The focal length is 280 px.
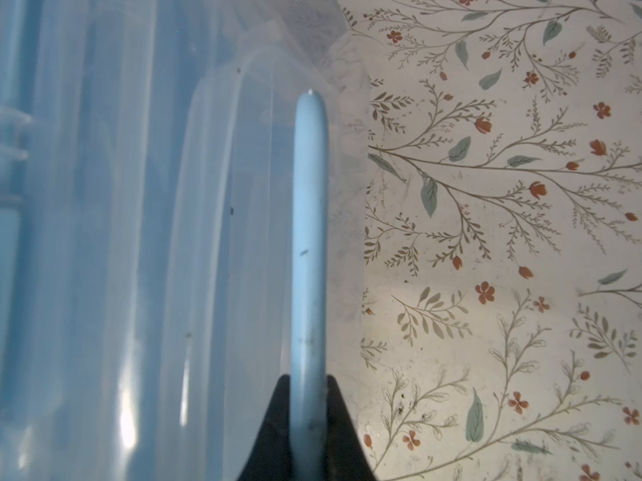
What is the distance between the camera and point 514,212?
0.851 ft

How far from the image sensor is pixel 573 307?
24.3 centimetres

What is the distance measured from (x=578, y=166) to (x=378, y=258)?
8.12 inches

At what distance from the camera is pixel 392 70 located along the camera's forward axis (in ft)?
0.945

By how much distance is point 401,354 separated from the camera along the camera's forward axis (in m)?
0.232

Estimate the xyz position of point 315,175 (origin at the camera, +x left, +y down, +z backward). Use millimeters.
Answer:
(1, -15, -69)

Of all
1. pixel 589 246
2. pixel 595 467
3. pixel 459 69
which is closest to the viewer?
pixel 595 467

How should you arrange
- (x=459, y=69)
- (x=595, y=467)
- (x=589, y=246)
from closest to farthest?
1. (x=595, y=467)
2. (x=589, y=246)
3. (x=459, y=69)

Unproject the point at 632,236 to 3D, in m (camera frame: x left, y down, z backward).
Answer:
(-0.270, -0.004, -0.257)

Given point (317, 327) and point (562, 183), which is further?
point (562, 183)

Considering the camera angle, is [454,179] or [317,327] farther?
[454,179]

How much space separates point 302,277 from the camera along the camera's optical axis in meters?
0.066

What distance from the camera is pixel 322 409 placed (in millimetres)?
66

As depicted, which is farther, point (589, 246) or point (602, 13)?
point (602, 13)

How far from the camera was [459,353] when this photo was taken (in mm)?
234

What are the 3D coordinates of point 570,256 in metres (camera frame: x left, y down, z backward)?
(-0.214, 0.013, -0.252)

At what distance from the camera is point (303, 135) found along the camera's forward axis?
0.070 m

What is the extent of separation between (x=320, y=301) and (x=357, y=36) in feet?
1.044

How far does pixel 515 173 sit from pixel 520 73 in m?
0.106

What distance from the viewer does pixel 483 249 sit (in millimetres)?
252

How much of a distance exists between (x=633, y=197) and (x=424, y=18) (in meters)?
0.256

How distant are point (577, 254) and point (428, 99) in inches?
7.25

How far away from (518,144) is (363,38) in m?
0.184
